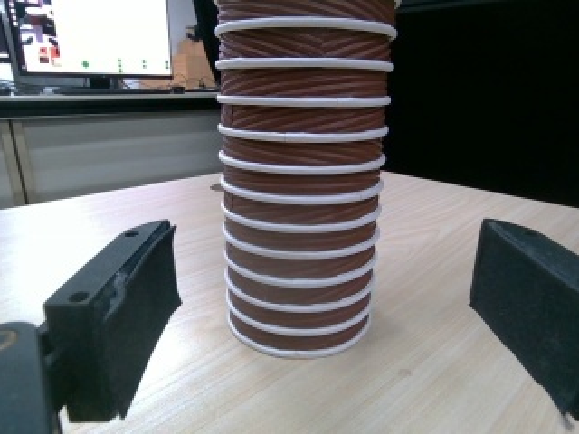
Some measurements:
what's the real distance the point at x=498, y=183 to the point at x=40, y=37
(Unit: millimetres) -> Approximately 1614 millimetres.
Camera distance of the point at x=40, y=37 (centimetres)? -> Looks like 143.1 centimetres.
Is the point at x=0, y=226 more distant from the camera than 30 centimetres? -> Yes
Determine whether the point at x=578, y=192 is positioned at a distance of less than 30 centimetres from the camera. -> No
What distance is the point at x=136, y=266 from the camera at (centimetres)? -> Depth: 7.9 centimetres.
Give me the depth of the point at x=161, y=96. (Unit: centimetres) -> That's 146.1 centimetres.
